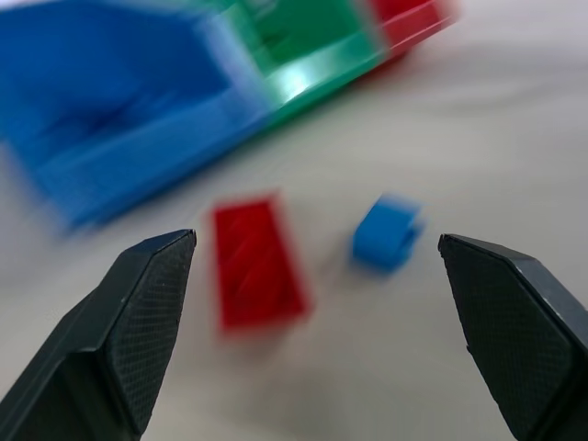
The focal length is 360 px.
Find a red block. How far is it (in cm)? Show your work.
Pixel: (259, 264)
Edges: (215, 268), (296, 261)
Span in the image = sqrt((296 - 215)**2 + (268 - 261)**2) = 81 px
Physical span ~ 3.1 cm
Depth = focal length * physical span / span in the image = 360 * 3.1 / 81 = 13.8 cm
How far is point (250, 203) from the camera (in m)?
0.169
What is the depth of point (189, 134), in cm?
18.3
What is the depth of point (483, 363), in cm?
7.9
